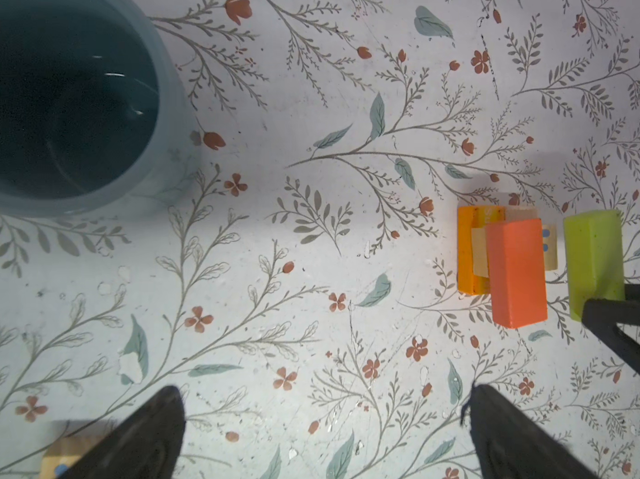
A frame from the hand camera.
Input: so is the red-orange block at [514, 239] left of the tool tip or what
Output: No.
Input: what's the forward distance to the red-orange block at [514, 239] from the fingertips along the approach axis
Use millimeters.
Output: 98 millimeters.
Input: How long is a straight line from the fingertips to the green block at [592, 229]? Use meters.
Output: 0.179 meters.
